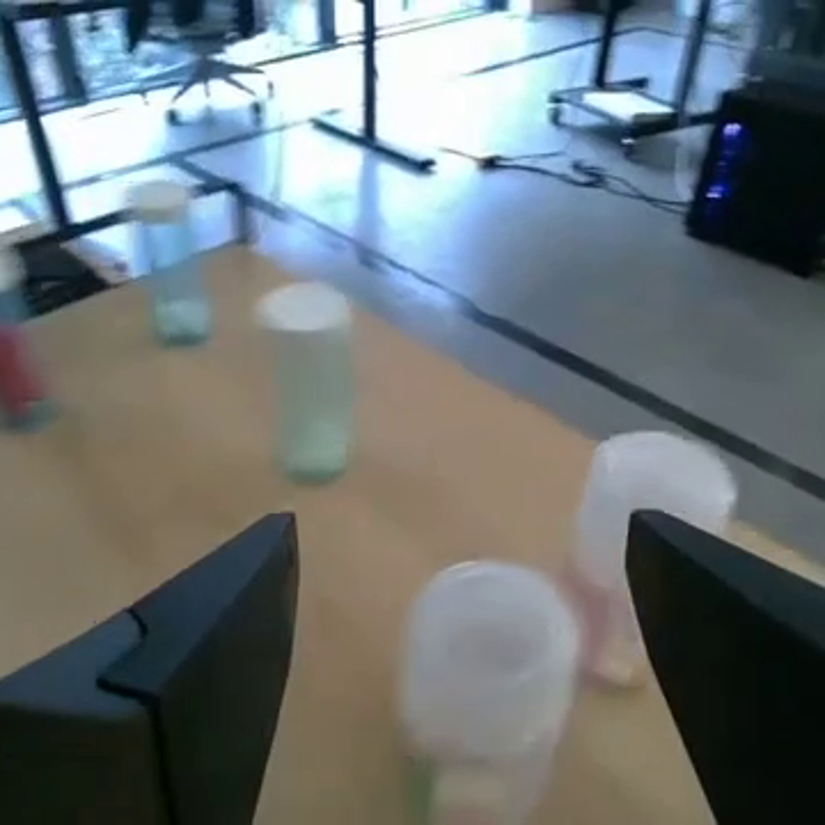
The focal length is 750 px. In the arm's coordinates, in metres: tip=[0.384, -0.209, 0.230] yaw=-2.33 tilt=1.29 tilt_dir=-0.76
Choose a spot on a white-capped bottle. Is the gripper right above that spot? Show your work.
White-capped bottle: at (484, 665)
Where the gripper would land: (464, 688)
Gap right in the picture: about 0.003 m
Gap up in the picture: about 0.004 m
Picture right, in the arm's axes = (cos(yaw), sin(yaw)) = (cos(-2.33), sin(-2.33)) = (-0.688, -0.725)
Picture up, in the arm's axes = (-sin(yaw), cos(yaw)) = (0.725, -0.688)
Move = gap right * picture right + gap up * picture up = 0.003 * (-0.688, -0.725) + 0.004 * (0.725, -0.688) = (0.001, -0.005) m
Goal = tip + move = (0.384, -0.209) + (0.001, -0.005) = (0.385, -0.214) m
Distance to move = sqrt(0.001^2 + (-0.005)^2) = 0.005 m
Lined up (within 0.02 m)? 0.005 < 0.02, so yes
